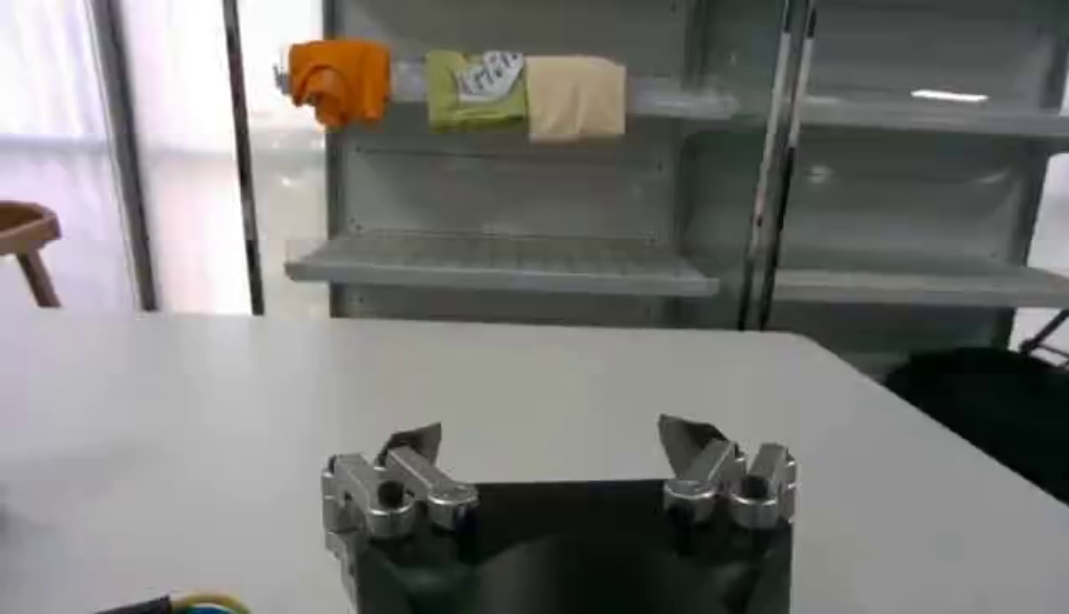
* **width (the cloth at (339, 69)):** 19 centimetres
